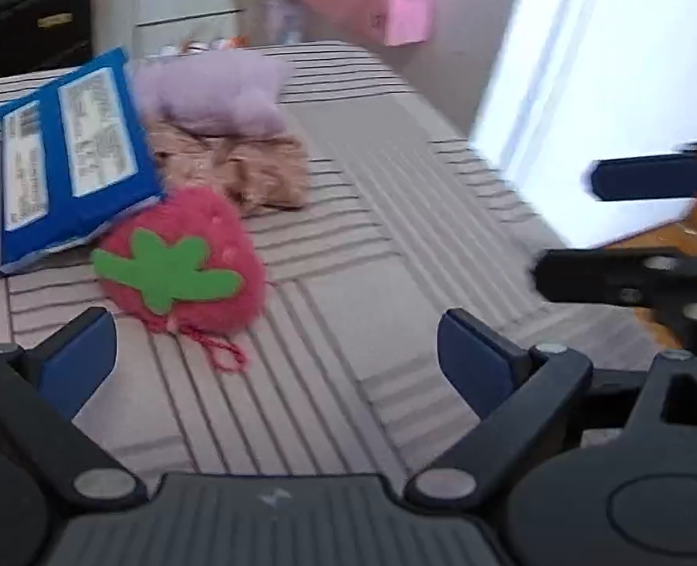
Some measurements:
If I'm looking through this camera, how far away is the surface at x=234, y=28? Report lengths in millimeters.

~1199 mm

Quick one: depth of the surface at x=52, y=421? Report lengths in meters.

~0.076 m

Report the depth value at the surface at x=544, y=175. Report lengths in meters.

~1.017 m

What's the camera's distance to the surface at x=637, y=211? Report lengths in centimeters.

~135.2 cm

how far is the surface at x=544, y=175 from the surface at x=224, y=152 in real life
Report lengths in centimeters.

~87.0 cm

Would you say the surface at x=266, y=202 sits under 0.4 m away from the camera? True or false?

True

